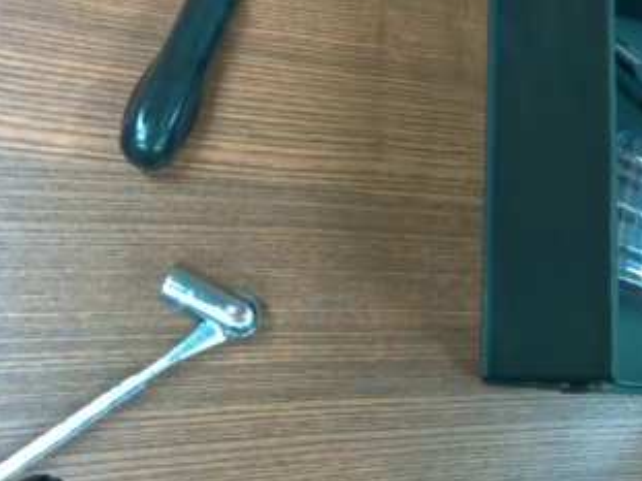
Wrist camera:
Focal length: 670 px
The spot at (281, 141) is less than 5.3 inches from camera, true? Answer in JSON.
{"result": false}
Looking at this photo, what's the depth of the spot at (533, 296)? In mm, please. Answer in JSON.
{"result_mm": 242}
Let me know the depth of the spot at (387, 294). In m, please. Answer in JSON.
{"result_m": 0.262}
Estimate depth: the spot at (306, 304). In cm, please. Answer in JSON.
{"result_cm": 25.4}
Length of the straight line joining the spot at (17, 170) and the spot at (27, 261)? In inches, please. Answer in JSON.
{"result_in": 1.2}
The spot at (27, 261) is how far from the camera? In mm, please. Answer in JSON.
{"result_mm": 235}
